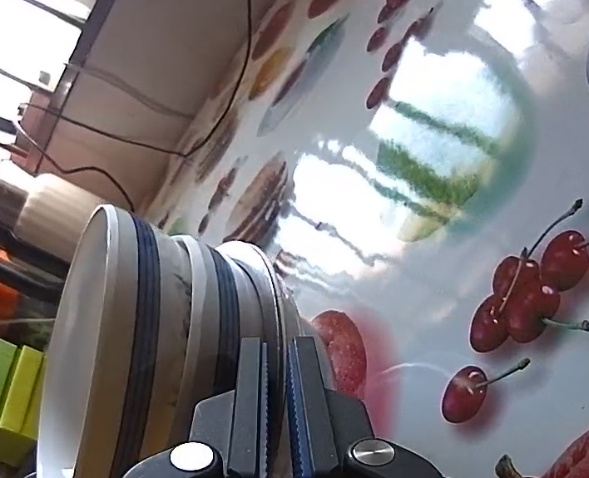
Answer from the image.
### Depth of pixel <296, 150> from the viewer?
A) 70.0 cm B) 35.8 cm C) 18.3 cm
B

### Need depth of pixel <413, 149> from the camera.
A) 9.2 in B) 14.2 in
A

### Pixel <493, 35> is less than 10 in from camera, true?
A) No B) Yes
B

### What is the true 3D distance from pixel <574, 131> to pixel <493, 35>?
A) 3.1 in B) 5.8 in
A

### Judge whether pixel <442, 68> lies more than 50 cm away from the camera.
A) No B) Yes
A

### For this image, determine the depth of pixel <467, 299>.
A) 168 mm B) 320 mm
A

